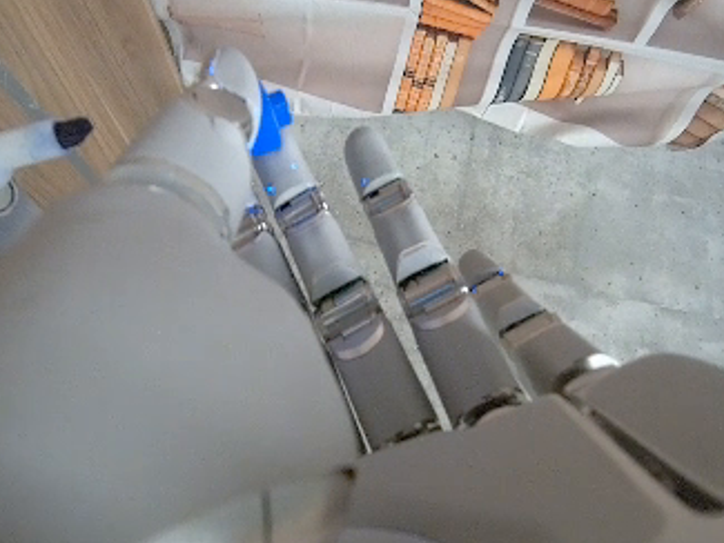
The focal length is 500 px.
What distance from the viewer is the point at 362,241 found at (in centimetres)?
89.3

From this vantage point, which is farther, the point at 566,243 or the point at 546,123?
the point at 566,243

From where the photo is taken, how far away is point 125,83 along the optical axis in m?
0.664

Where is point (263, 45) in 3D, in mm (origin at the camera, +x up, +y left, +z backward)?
(313, 151, -774)

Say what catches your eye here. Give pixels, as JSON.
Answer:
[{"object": "small blue pen cap", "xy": [275, 116]}]

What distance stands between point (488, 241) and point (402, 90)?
29.2cm

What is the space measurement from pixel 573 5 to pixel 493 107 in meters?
0.182

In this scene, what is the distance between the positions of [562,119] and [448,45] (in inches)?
8.70

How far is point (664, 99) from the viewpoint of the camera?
30.43 inches

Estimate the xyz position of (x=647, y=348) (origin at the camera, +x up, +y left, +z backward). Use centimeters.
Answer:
(-12.3, -48.5, -85.9)

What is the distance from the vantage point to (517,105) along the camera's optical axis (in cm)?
80.3

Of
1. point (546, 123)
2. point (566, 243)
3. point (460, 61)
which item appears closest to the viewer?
point (460, 61)

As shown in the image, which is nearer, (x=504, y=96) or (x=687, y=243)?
(x=504, y=96)

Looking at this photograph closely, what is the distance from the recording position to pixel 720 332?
874 mm

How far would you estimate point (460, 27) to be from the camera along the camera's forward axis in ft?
2.337

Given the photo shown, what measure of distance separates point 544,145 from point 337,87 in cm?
42.2

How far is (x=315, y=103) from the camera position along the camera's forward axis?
810 millimetres

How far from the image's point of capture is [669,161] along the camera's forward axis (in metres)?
0.970
